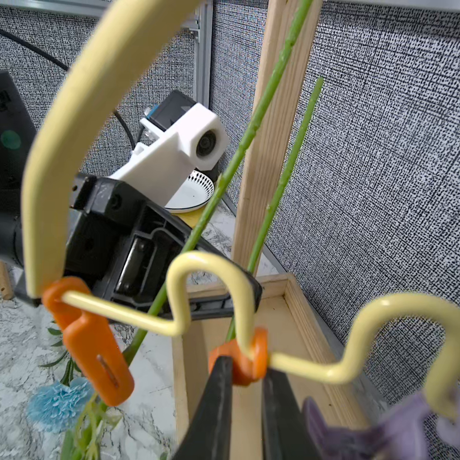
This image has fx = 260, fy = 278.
In the camera's view, which way, right or left, should the orange clip seen at [90, 344] be pushed to move it toward the gripper?

right

Should a hand pushing the blue flower seen at [57, 403] toward the gripper rest on its left side, camera's view?

yes

A shout from the camera bounces off each object. Which of the orange clip seen at [90, 344] or the blue flower seen at [57, 403] sends its echo back slower?

the blue flower

